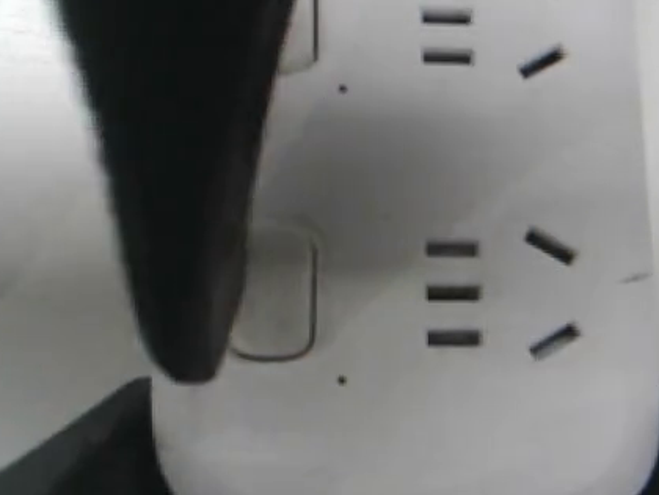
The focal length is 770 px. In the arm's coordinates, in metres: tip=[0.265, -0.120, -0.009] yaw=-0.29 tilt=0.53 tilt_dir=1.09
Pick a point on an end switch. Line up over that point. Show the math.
End switch: at (286, 300)
Where the gripper would land: (411, 469)
Offset right in the picture ~ -0.019 m
Offset up in the picture ~ 0.024 m
Picture right, in the arm's axes = (cos(yaw), sin(yaw)) = (cos(-0.29), sin(-0.29)) = (0.958, -0.286)
Picture up, in the arm's axes = (-sin(yaw), cos(yaw)) = (0.286, 0.958)
Move = offset right * picture right + offset up * picture up = -0.019 * (0.958, -0.286) + 0.024 * (0.286, 0.958) = (-0.011, 0.028) m
Goal = tip + move = (0.265, -0.120) + (-0.011, 0.028) = (0.254, -0.092) m
Length of the move = sqrt((-0.011)**2 + 0.028**2) = 0.030 m
Lined up already (within 0.02 m)? 0.030 >= 0.02, so no
